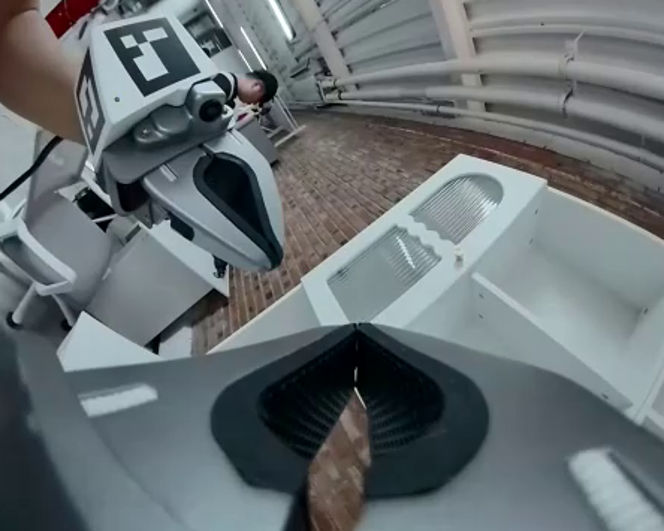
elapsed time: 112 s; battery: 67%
Where along the depth axis is the spot at (192,154), counting from the camera in cm?

Approx. 13.3 cm

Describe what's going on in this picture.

A wide-angle view from a gripper looks over a white cabinet with ribbed, see-through panels in a room with pale pipes along the wall. Another gripper with a black and white marker is held up on the left, near a bare arm. A person with dark hair is bent over in the background.

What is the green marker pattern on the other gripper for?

The marker pattern on that gripper is black and white, not green, and it looks like the kind used for tracking position.

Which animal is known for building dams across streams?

Beavers are known for building dams across streams.

depth of the spot at (395,120)
I need it in cm.

Approx. 174.8 cm

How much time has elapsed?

The elapsed time is 112 seconds.

What's the z-distance of the spot at (386,59) from the camera in cm?

Approx. 167.3 cm

More than 80 cm between the camera and the door at (425,232)? (yes/no)

No

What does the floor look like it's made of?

Brick or brick-like tiles

